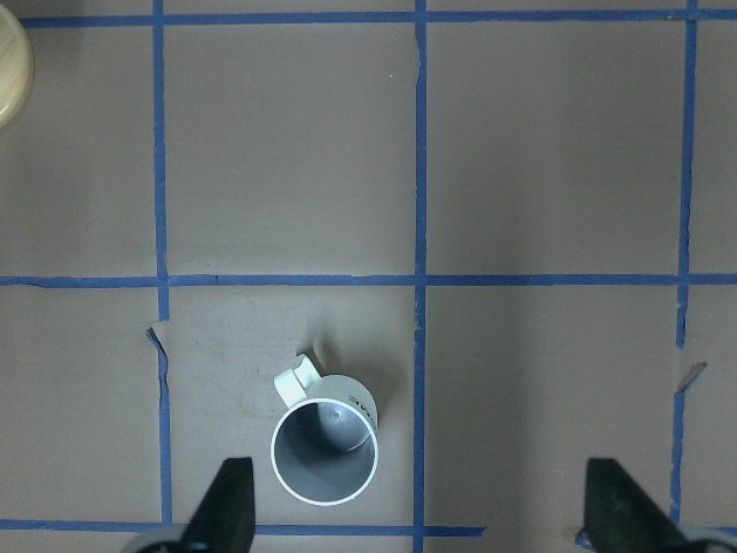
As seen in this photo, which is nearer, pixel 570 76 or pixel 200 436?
pixel 570 76

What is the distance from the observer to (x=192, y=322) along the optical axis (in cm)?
51.8

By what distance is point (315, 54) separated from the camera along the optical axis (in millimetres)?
498

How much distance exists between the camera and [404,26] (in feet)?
1.619

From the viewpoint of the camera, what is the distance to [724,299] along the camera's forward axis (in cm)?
49.5

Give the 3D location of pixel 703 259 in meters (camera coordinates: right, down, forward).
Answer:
(0.309, -0.016, 0.494)

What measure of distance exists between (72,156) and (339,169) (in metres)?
0.253

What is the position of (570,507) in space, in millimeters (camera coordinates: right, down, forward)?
(192, 220, 514)

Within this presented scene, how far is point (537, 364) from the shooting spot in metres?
0.507

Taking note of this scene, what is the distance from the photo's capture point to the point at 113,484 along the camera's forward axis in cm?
53.1

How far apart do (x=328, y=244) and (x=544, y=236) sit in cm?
20.0

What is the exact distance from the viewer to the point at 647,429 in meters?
0.506

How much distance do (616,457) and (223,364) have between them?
0.383m

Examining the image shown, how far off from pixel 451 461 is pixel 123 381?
323 mm

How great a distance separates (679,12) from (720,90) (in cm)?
8.0

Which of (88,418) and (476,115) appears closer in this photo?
(476,115)

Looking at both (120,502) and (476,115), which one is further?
(120,502)

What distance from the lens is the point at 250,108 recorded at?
19.83 inches

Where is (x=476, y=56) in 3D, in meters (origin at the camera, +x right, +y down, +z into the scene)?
(0.098, -0.201, 0.492)

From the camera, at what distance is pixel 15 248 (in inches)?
20.47

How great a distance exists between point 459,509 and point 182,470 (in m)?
0.270
